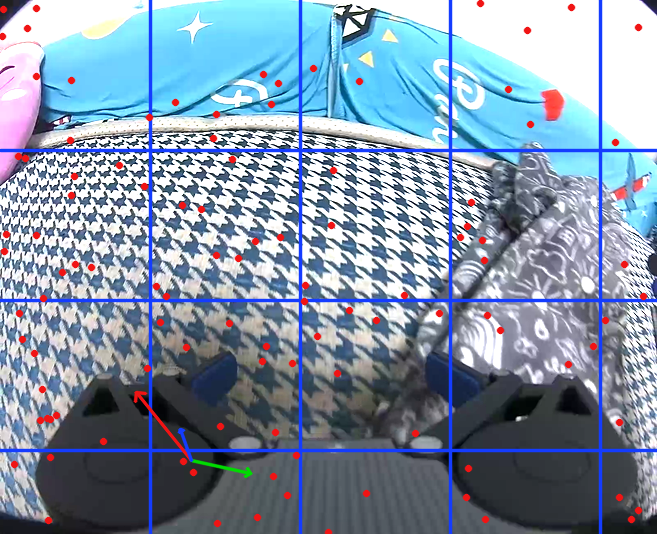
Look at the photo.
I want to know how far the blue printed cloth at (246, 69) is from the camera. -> 30.2 cm
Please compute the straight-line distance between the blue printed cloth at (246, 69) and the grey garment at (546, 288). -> 40.3 cm
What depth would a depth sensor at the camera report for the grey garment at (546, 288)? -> 21.0 cm
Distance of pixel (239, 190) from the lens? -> 25.6 cm
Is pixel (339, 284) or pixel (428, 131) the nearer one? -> pixel (339, 284)
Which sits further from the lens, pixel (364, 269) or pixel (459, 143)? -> pixel (459, 143)
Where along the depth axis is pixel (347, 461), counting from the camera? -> 5.6 cm
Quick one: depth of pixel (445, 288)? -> 22.0 cm
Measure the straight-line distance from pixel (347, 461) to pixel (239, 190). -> 25.0 cm
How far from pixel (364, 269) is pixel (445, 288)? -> 6.3 cm
